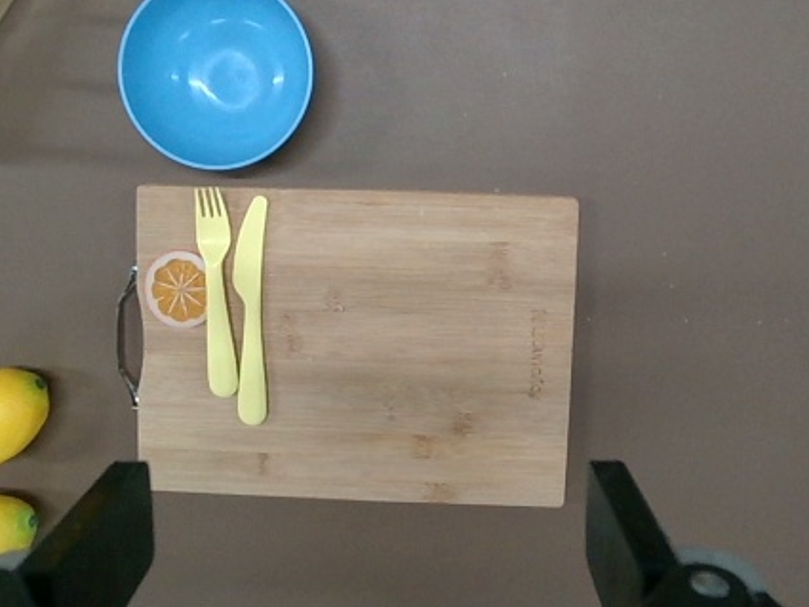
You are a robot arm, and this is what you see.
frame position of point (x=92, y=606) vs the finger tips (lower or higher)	lower
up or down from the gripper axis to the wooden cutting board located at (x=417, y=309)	down
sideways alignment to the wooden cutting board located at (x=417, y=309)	0.010 m right
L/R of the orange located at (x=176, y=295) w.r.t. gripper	left
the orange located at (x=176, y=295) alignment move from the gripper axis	0.172 m left, 0.045 m down
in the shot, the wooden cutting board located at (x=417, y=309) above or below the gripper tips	above
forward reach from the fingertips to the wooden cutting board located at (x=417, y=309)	0.387 m
